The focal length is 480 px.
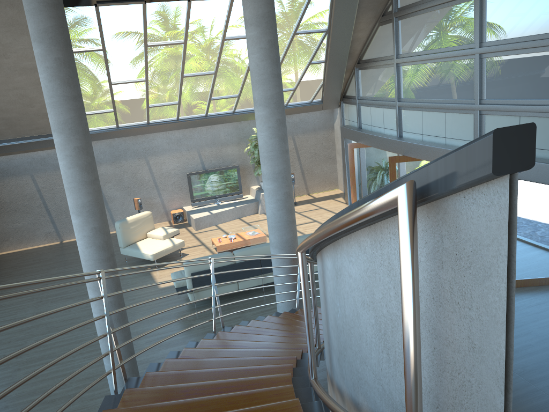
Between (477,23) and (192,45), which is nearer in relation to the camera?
(477,23)

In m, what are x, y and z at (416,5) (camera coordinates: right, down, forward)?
(2.66, -3.76, 8.91)

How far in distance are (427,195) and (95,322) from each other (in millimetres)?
5455

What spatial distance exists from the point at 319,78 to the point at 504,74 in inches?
227

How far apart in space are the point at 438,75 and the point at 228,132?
7.11m

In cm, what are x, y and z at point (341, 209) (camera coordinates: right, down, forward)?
(190, 10, 1352)

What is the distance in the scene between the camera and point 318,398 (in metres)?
2.32

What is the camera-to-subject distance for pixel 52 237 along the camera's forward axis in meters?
13.3

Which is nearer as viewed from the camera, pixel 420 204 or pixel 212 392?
pixel 420 204

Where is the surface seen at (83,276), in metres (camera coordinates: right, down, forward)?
(-1.04, 0.38, 2.60)

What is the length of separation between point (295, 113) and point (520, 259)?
7.87 metres

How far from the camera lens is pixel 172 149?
1385cm

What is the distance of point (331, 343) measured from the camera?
2347 mm

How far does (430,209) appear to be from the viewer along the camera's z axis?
3.81ft

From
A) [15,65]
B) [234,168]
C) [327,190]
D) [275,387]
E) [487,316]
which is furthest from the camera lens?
[327,190]

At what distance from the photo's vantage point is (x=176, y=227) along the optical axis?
13552mm

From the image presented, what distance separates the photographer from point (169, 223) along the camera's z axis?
1401 centimetres

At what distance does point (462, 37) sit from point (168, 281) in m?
6.60

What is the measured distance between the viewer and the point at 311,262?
11.3 feet

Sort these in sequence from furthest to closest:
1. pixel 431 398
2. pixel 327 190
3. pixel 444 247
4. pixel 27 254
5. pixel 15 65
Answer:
1. pixel 327 190
2. pixel 27 254
3. pixel 15 65
4. pixel 431 398
5. pixel 444 247

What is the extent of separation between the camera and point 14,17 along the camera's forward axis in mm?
7602

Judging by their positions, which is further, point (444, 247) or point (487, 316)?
point (444, 247)

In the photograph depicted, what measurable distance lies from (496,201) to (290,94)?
12.2 m
